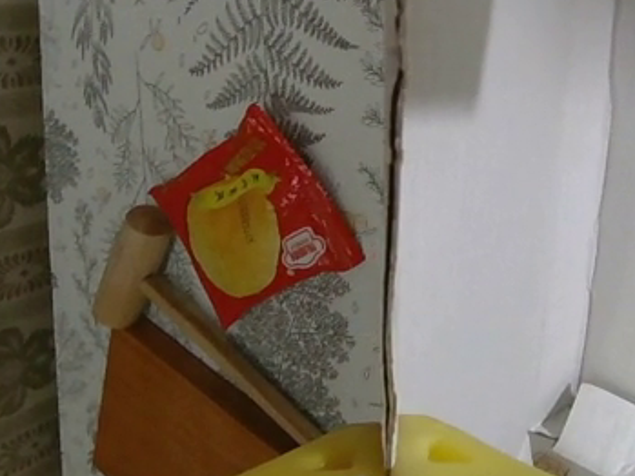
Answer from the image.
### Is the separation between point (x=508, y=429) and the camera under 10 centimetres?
no

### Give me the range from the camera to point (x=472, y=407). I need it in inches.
9.0 inches

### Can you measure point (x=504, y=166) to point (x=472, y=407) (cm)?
7.9 centimetres

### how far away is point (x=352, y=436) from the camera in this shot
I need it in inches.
3.4 inches

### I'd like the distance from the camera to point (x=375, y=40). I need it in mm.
289 millimetres

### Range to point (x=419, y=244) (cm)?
19.3 centimetres

